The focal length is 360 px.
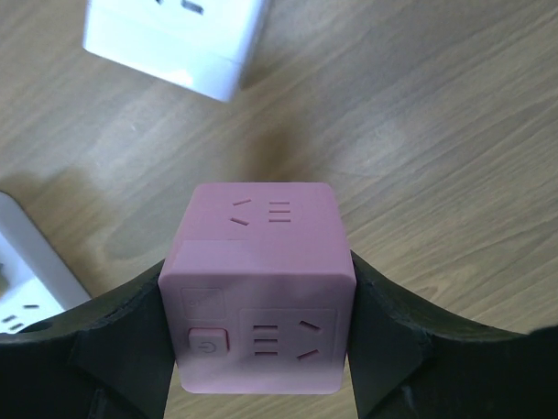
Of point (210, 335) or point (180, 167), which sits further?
point (180, 167)

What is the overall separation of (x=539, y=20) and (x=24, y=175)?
0.299 metres

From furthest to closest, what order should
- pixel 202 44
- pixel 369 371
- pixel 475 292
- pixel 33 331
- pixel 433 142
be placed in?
pixel 475 292 → pixel 433 142 → pixel 202 44 → pixel 369 371 → pixel 33 331

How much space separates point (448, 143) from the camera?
21.4cm

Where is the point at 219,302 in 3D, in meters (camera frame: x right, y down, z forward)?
(-0.017, 0.026, 0.102)

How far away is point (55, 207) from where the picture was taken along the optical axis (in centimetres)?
21.8

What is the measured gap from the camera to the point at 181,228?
0.118m

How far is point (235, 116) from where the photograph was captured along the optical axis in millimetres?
203

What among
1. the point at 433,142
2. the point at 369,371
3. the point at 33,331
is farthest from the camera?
the point at 433,142

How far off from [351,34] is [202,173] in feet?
0.367

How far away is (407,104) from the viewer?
8.04 inches

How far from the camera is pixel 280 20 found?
0.611 feet

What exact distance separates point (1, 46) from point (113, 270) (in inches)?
5.45

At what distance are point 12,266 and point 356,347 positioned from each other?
194 millimetres

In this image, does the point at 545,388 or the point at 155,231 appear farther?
the point at 155,231

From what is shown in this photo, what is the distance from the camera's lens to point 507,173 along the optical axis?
0.728 feet

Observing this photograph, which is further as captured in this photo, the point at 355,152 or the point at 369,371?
the point at 355,152

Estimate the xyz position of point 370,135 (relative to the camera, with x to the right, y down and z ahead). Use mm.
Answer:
(53, -43, 210)

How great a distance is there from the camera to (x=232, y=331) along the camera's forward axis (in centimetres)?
10.7

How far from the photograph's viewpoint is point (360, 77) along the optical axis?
198mm

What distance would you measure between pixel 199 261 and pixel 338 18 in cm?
15.1

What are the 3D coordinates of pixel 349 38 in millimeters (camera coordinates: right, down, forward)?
(37, -90, 191)

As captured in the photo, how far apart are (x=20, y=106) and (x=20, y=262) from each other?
0.284ft
